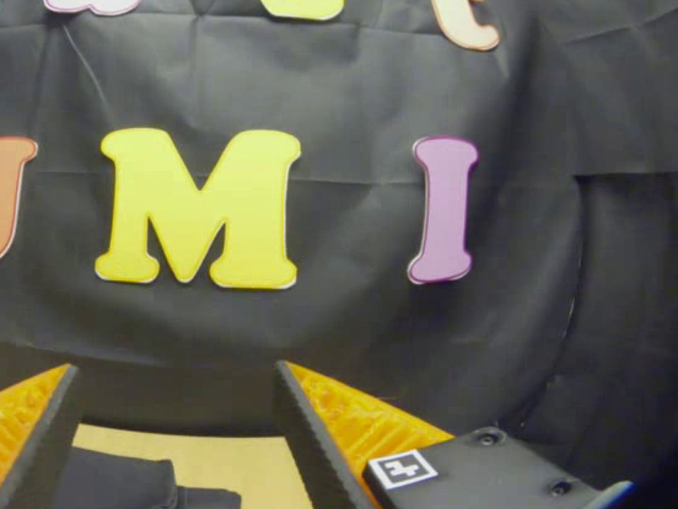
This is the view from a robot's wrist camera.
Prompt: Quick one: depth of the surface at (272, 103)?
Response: About 25.9 in

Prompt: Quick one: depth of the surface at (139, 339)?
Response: About 23.6 in

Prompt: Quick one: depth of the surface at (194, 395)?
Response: About 25.6 in

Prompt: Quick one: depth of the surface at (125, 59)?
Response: About 22.1 in

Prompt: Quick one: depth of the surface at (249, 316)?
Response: About 25.7 in

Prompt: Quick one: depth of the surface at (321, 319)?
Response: About 27.1 in

